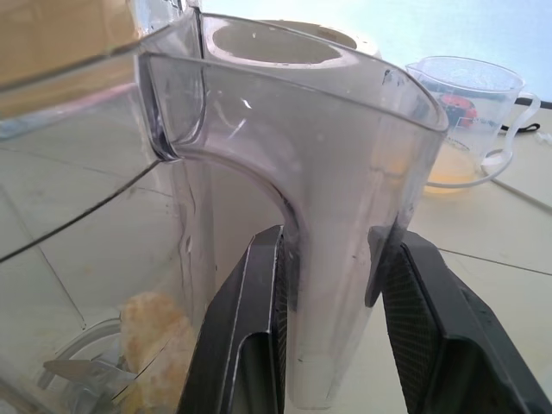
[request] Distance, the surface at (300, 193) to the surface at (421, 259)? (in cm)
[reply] about 3.2 cm
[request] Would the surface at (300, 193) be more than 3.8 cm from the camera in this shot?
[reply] yes
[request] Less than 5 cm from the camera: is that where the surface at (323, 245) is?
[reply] no
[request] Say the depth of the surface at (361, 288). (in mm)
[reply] about 90 mm
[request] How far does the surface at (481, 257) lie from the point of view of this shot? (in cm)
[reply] about 25.9 cm
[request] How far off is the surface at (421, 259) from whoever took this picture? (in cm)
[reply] about 7.3 cm
